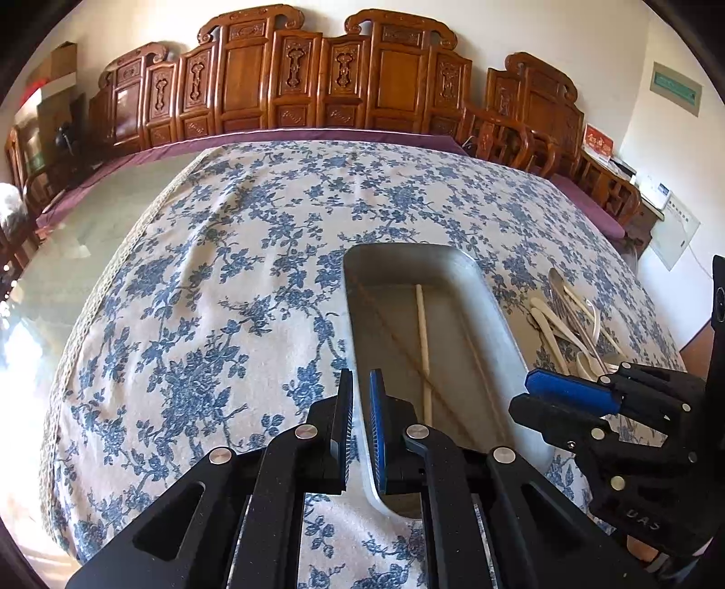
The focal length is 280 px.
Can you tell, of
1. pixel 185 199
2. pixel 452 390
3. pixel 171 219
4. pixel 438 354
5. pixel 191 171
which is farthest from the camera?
pixel 191 171

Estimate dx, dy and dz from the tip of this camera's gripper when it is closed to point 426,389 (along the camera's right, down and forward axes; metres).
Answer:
(0.052, 0.030, 0.082)

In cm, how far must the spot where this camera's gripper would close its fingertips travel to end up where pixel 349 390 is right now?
2.5

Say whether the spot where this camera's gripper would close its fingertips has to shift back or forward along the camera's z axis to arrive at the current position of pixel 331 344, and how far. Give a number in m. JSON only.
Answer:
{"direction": "forward", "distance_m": 0.101}

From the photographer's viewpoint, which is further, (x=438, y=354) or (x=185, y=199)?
(x=185, y=199)

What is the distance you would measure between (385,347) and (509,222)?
1.134ft

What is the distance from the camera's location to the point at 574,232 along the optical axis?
17.95 inches

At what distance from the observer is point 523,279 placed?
0.316 meters

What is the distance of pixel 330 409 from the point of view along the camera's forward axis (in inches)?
3.80

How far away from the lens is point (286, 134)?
0.948 m

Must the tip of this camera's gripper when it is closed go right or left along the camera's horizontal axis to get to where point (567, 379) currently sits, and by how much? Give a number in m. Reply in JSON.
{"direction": "right", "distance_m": 0.112}

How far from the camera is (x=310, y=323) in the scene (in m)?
0.243

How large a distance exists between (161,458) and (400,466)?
192 millimetres

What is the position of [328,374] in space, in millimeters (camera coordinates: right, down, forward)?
(-26, 52, 213)

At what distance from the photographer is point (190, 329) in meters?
0.223

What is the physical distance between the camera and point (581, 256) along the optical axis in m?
0.393

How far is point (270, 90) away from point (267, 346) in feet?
4.160

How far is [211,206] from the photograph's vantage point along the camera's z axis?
1.162 ft

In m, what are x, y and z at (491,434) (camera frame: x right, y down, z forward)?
(0.104, 0.102, 0.191)

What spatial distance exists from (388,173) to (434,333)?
0.349 metres

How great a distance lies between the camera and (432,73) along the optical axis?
0.915 metres

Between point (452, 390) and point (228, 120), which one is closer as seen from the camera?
point (452, 390)

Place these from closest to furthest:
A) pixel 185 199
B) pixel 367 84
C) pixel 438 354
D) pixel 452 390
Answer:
1. pixel 452 390
2. pixel 438 354
3. pixel 185 199
4. pixel 367 84

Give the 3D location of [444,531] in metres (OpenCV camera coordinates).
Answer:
(0.018, 0.048, 0.044)

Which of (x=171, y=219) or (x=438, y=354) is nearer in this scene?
(x=438, y=354)

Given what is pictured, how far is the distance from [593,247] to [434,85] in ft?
3.454

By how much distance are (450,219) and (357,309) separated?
0.222m
